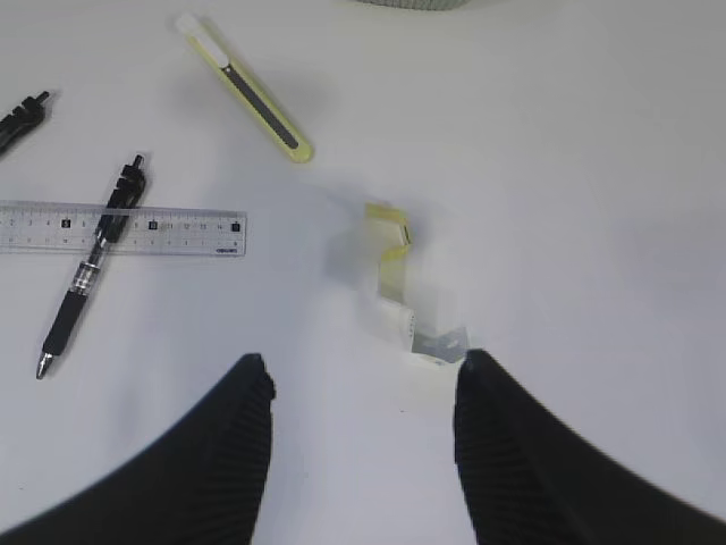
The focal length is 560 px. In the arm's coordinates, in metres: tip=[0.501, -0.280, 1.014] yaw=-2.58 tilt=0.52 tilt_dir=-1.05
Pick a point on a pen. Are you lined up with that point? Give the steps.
Pen: pixel (132, 182)
Spot straight below the gripper: (344, 324)
Error right in the picture ~ -0.134 m
Error up in the picture ~ 0.090 m
Picture right, in the arm's axes = (cos(yaw), sin(yaw)) = (cos(-2.58), sin(-2.58)) = (-0.846, -0.533)
Picture up, in the arm's axes = (-sin(yaw), cos(yaw)) = (0.533, -0.846)
Move = error right * picture right + error up * picture up = -0.134 * (-0.846, -0.533) + 0.090 * (0.533, -0.846) = (0.161, -0.005) m
Goal = tip + move = (0.501, -0.280) + (0.161, -0.005) = (0.662, -0.285) m
Distance to move = sqrt(0.161**2 + (-0.005)**2) = 0.161 m
Lined up (within 0.02 m)? 0.161 >= 0.02, so no
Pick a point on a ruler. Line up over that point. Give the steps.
Ruler: pixel (34, 227)
Spot straight below the gripper: (344, 324)
Error right in the picture ~ -0.187 m
Error up in the picture ~ 0.060 m
Picture right, in the arm's axes = (cos(yaw), sin(yaw)) = (cos(-2.58), sin(-2.58)) = (-0.846, -0.533)
Picture up, in the arm's axes = (-sin(yaw), cos(yaw)) = (0.533, -0.846)
Move = error right * picture right + error up * picture up = -0.187 * (-0.846, -0.533) + 0.060 * (0.533, -0.846) = (0.190, 0.049) m
Goal = tip + move = (0.501, -0.280) + (0.190, 0.049) = (0.691, -0.231) m
Distance to move = sqrt(0.190**2 + 0.049**2) = 0.196 m
Lined up already (within 0.02 m)? 0.196 >= 0.02, so no
